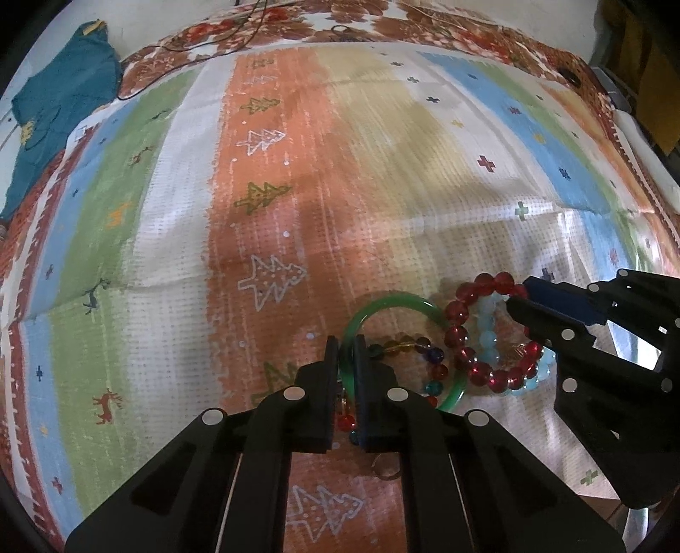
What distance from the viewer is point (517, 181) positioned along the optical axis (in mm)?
186

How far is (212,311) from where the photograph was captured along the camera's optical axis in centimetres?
13.8

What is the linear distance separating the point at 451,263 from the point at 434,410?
0.354 feet

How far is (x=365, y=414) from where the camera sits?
7.2 centimetres

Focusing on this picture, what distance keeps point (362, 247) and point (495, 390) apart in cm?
11.6

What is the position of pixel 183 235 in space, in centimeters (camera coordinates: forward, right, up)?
(15.5, -11.2, 3.2)

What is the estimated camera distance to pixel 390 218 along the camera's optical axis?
16.5 centimetres

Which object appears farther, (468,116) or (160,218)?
(468,116)

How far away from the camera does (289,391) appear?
78 millimetres

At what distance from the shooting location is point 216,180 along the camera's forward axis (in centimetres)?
17.6

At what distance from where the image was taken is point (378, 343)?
0.138 metres

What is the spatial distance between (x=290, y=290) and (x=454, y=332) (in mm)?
95

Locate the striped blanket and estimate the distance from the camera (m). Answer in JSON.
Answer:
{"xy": [297, 169], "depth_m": 0.181}

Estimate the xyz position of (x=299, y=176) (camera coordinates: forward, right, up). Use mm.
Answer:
(178, -33, 76)

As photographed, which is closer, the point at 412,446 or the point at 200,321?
the point at 412,446

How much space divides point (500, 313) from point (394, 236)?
0.084m

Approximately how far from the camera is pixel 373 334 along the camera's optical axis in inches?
5.52

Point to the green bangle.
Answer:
[395, 300]

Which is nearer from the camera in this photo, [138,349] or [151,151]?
[138,349]
